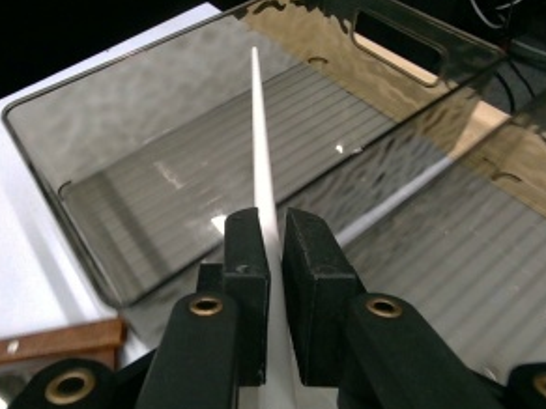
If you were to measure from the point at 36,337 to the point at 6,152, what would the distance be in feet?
0.563

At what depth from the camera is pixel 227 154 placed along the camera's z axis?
11.89 inches

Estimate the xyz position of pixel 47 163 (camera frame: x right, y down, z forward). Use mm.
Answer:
(-151, -28, 259)

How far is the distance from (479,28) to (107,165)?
136.0 cm

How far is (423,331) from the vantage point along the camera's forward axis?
6.5 cm

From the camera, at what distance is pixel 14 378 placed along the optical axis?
189 millimetres

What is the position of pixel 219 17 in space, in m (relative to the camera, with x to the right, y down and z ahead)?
(-0.038, -0.131, 0.284)

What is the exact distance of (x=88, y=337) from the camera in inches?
8.22

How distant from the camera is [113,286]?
0.758 feet

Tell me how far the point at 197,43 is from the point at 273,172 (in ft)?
0.350

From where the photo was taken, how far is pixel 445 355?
0.060 metres

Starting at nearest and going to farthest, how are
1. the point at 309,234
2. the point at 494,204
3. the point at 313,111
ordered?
the point at 309,234, the point at 494,204, the point at 313,111

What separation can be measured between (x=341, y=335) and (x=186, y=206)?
213mm

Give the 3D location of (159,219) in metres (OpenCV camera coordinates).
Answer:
(-0.077, 0.010, 0.268)

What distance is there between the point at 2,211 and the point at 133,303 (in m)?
0.185

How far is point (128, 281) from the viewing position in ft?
0.792

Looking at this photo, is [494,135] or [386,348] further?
[494,135]

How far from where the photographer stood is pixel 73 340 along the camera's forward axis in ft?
0.682

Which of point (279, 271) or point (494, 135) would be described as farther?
point (494, 135)

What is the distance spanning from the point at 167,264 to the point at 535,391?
0.216m

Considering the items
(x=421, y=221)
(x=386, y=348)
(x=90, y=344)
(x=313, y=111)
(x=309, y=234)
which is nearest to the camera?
(x=386, y=348)

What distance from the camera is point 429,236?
10.36 inches

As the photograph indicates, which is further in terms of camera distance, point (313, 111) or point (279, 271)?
point (313, 111)
